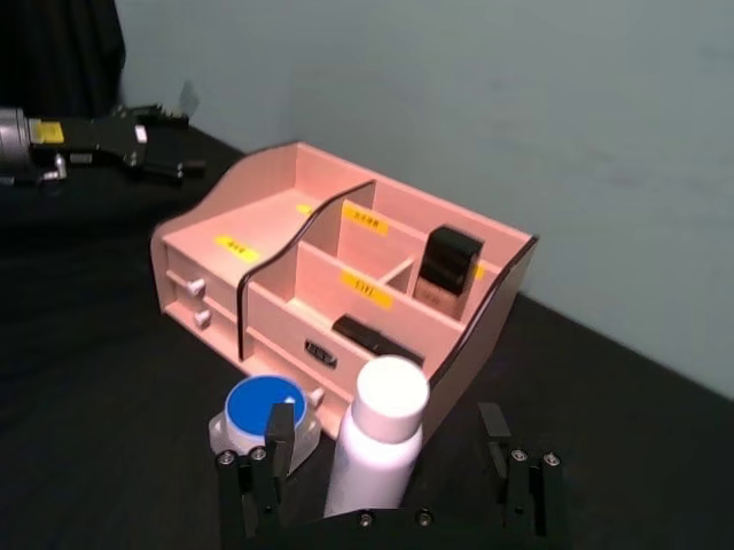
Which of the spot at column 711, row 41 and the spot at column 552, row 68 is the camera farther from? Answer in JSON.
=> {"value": "spot at column 552, row 68"}
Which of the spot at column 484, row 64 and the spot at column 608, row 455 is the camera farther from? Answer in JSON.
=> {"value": "spot at column 484, row 64"}
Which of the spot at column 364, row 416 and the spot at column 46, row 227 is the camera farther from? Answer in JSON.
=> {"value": "spot at column 46, row 227"}
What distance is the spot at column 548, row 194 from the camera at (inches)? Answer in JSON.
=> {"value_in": 20.0}
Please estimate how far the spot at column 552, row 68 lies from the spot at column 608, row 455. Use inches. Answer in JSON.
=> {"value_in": 14.7}
